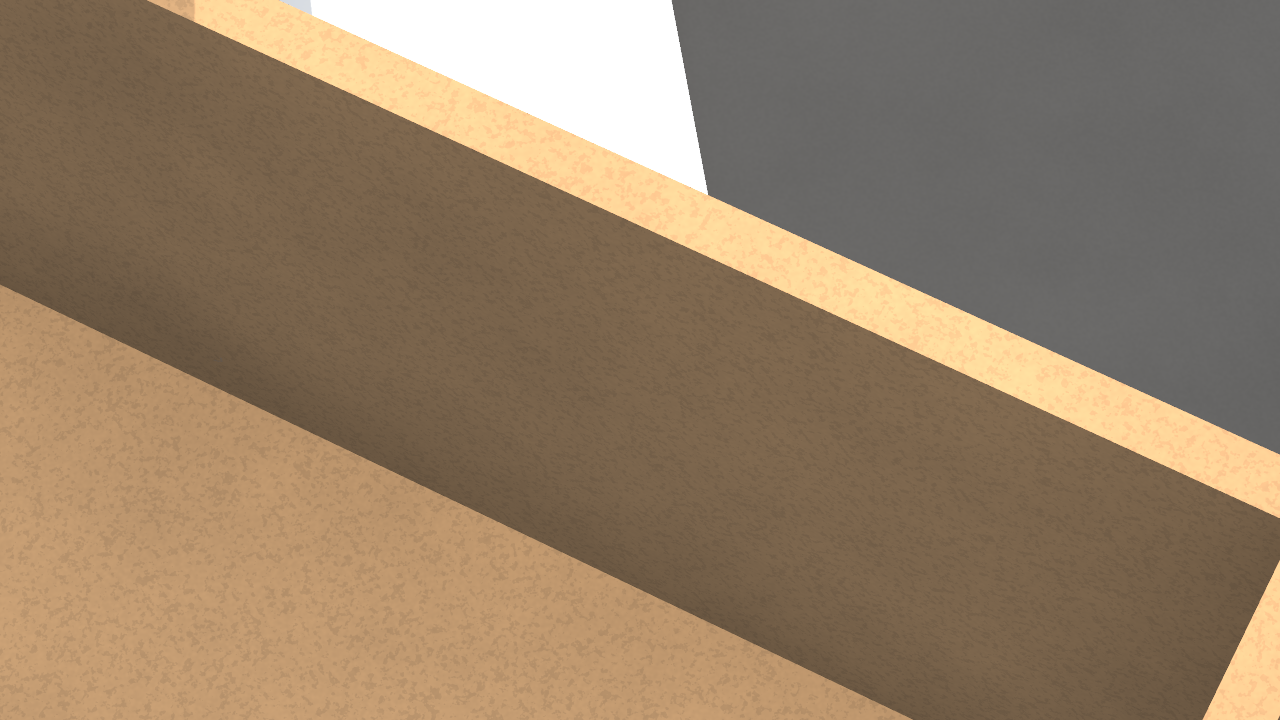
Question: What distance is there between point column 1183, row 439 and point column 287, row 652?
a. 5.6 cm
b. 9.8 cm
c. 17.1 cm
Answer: c.

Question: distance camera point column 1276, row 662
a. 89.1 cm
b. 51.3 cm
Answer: b.

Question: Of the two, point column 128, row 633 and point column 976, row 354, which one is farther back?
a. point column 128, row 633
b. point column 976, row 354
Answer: a.

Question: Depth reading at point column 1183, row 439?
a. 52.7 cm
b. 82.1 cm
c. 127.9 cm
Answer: a.

